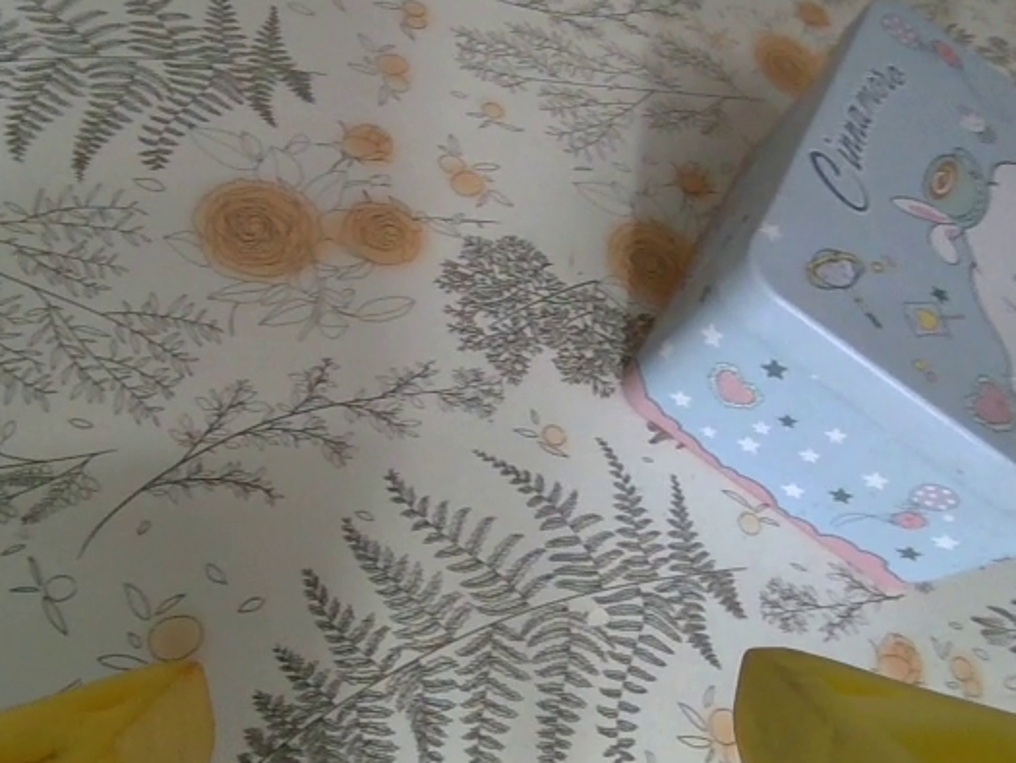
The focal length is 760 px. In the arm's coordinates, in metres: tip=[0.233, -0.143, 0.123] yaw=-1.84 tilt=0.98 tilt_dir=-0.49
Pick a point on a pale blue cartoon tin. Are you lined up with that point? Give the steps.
Pale blue cartoon tin: pixel (860, 353)
Going straight down, the gripper lands at: (336, 756)
Error right in the picture ≈ 0.116 m
Error up in the picture ≈ 0.091 m
Picture right, in the arm's axes = (cos(yaw), sin(yaw)) = (cos(-1.84), sin(-1.84)) = (-0.266, -0.964)
Picture up, in the arm's axes = (-sin(yaw), cos(yaw)) = (0.964, -0.266)
Move = error right * picture right + error up * picture up = 0.116 * (-0.266, -0.964) + 0.091 * (0.964, -0.266) = (0.057, -0.136) m
Target = tip + move = (0.233, -0.143) + (0.057, -0.136) = (0.290, -0.279) m
Length of the move = sqrt(0.057^2 + (-0.136)^2) = 0.147 m
Lined up (within 0.02 m)? 0.147 >= 0.02, so no
